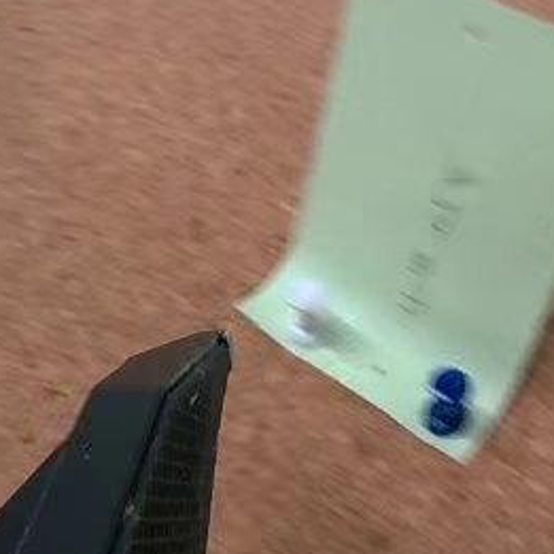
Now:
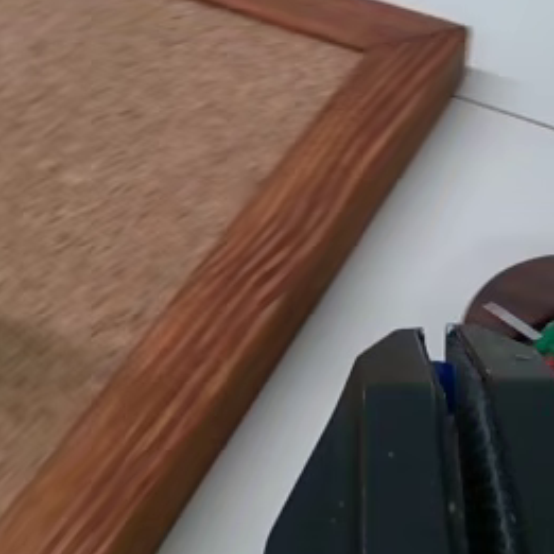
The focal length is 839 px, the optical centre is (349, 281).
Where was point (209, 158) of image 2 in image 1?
out of view
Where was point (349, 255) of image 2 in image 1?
out of view
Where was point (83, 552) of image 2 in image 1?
out of view
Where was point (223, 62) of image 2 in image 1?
out of view
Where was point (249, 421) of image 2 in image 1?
out of view
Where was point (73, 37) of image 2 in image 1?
out of view
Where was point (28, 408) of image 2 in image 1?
out of view
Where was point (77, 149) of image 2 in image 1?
out of view
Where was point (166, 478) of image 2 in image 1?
out of view
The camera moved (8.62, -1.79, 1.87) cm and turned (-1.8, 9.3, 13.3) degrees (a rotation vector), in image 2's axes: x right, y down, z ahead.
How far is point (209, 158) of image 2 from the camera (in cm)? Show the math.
In image 1: out of view, so can't triangulate
Depth ≈ 17.9 cm
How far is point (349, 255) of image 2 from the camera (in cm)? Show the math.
In image 1: out of view, so can't triangulate
Depth ≈ 17.5 cm
